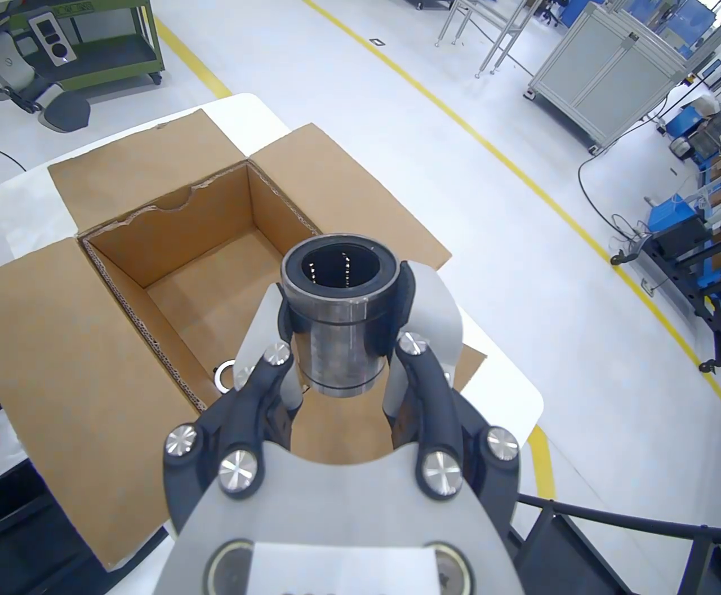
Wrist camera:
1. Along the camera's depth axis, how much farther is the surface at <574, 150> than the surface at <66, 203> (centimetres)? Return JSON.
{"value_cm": 206}
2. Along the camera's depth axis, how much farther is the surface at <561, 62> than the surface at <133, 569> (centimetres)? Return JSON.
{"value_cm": 197}
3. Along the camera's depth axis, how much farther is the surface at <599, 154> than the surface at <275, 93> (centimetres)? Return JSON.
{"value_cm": 73}
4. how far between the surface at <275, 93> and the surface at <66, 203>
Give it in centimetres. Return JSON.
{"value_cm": 186}
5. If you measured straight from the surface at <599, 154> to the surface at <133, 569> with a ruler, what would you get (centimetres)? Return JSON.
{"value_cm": 392}
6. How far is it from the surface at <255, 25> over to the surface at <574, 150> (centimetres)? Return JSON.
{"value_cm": 304}
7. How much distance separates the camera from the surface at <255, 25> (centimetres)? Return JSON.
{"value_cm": 205}
